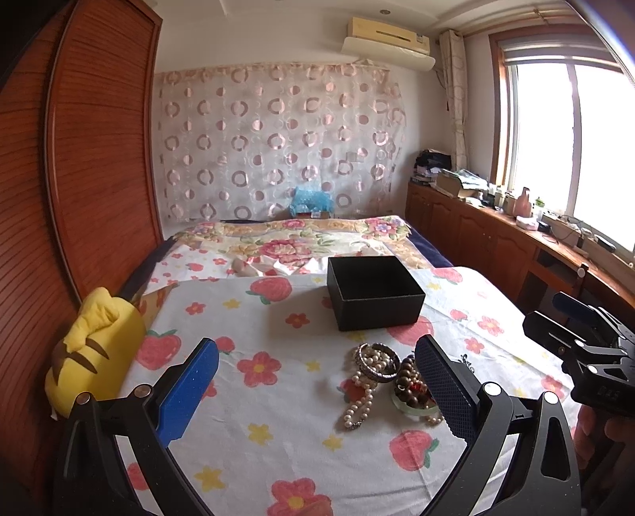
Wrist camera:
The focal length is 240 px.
What's the range from the camera to the spot at (x=322, y=429)? (in mm) Just the number.
=> 212
Assess if the spot at (x=187, y=255) is at a larger distance from the camera than the spot at (x=451, y=420).
=> yep
Say the depth of the spot at (x=518, y=233). (in mm) Just the number.
=> 1050
Is the spot at (x=469, y=170) more in the foreground than the spot at (x=217, y=85)?
=> nope
Estimate how far from the lens the spot at (x=435, y=446) is. (in mm) Just the number.
=> 182
Based on this photo, what's the distance between the spot at (x=469, y=170) and the spot at (x=217, y=85)? (in mm) Just the number.
=> 2365
